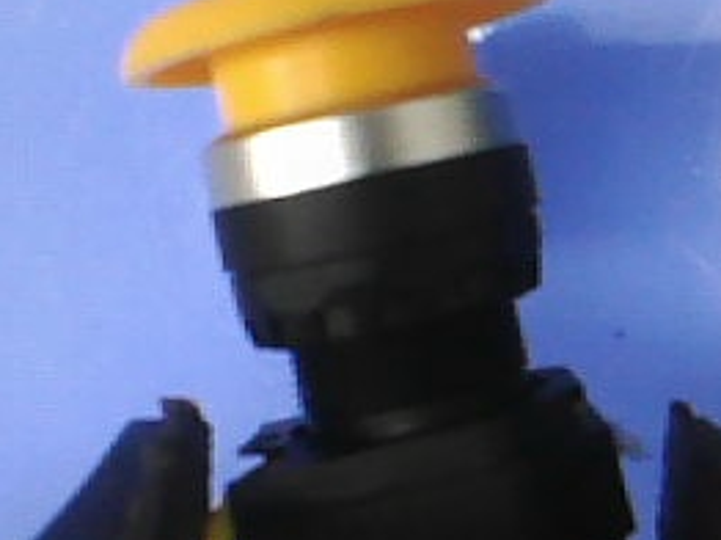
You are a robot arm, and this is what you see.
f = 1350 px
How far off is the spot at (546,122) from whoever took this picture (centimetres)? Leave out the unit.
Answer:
17.5
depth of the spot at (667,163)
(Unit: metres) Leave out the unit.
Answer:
0.172
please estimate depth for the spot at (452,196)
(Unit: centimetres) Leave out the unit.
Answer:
11.2
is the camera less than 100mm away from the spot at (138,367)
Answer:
no
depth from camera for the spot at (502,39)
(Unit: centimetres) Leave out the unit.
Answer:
17.5
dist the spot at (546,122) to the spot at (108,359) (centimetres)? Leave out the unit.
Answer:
6.9
